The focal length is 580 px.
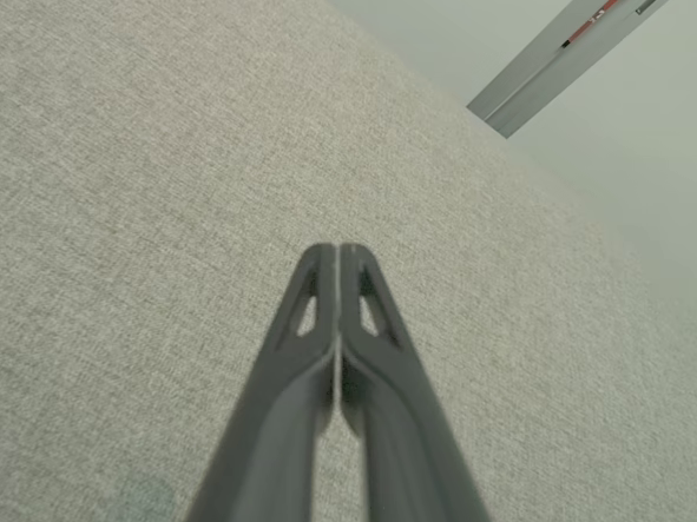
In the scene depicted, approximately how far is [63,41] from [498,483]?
9.48 inches

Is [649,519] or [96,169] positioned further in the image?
[649,519]

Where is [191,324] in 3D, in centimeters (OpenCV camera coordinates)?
(-5.0, 2.0, 18.3)

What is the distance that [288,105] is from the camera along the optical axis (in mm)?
277

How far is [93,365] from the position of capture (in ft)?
0.525

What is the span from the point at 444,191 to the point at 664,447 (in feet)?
0.579

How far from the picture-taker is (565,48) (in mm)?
684

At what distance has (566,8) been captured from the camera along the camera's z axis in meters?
0.653

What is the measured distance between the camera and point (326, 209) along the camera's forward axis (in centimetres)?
25.0

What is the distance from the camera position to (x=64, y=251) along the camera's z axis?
0.171 metres

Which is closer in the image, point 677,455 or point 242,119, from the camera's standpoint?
point 242,119

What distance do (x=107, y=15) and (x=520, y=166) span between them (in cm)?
30.1

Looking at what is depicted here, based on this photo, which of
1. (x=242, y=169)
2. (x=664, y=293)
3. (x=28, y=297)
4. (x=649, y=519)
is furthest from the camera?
(x=664, y=293)

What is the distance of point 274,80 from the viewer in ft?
0.929

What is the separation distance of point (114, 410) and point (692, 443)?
12.33 inches

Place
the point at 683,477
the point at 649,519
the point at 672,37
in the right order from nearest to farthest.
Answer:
1. the point at 649,519
2. the point at 683,477
3. the point at 672,37

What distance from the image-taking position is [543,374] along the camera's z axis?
0.912ft

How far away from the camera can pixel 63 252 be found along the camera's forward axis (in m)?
0.171

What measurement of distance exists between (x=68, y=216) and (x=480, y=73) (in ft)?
2.095

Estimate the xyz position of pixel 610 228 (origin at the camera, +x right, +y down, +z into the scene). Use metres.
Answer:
(0.209, -0.027, 0.467)

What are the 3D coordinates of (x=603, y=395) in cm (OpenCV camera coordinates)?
(12.9, 6.8, 29.9)

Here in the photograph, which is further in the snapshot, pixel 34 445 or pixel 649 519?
pixel 649 519

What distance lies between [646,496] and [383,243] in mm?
172
